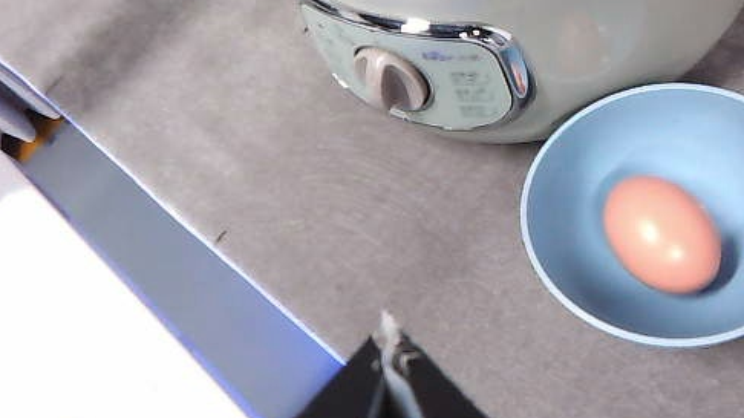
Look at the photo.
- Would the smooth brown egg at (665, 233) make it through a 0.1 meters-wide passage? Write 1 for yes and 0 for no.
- 1
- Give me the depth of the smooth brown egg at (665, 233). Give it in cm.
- ~30.4 centimeters
